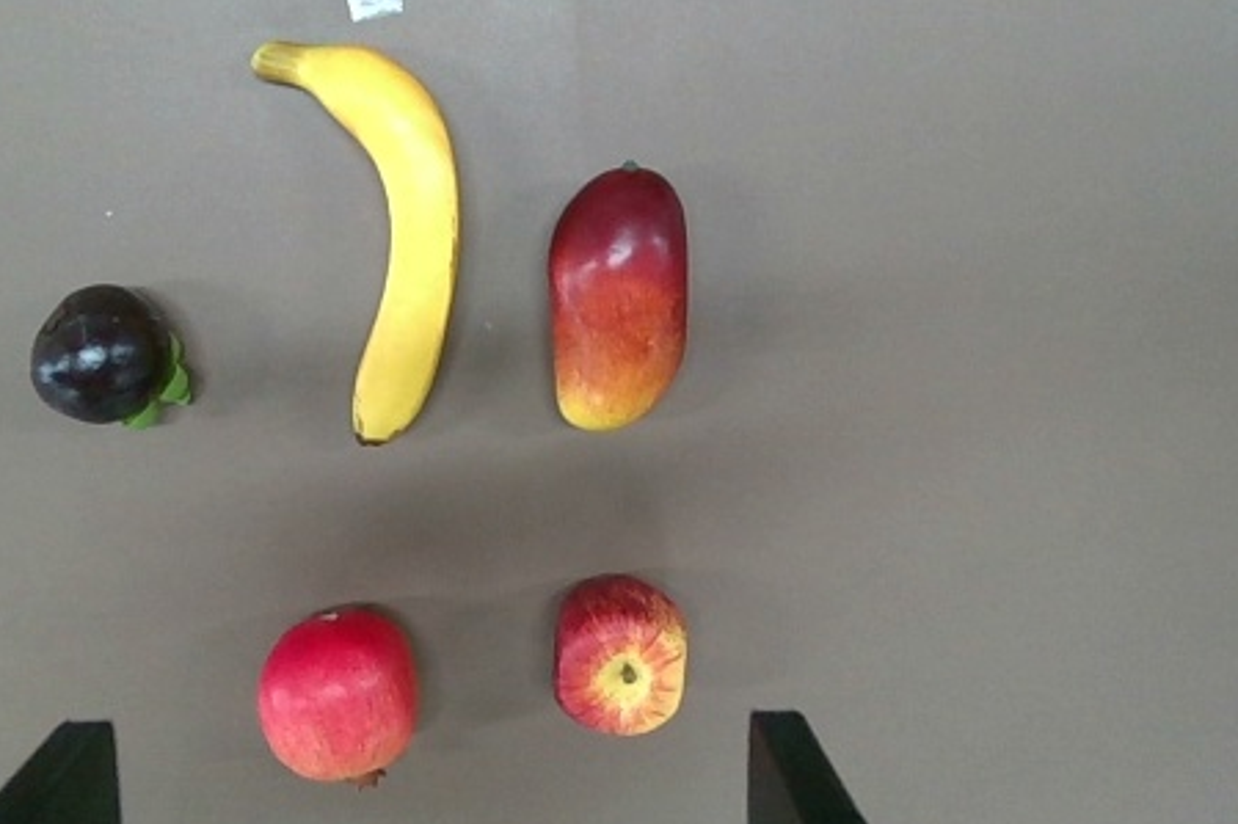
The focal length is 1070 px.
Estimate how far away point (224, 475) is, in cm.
53.1
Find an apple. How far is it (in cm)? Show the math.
Location: (619, 635)
Edges: (620, 574), (620, 734)
Size in pixels = 734 − 574 = 160 px
Actual size ≈ 7.4 cm
Distance = focal length × actual size / size in pixels = 1070 × 7.4 / 160 = 49.5 cm
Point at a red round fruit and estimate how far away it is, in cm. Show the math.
Location: (337, 682)
Edges: (330, 781), (345, 611)
Size in pixels = √((345 − 330)² + (781 − 611)²) = 171 px
Actual size ≈ 7.7 cm
Distance = focal length × actual size / size in pixels = 1070 × 7.7 / 171 = 48.2 cm
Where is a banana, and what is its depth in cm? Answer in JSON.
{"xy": [379, 103], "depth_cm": 47.1}
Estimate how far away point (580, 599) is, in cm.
52.1
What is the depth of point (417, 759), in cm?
56.5
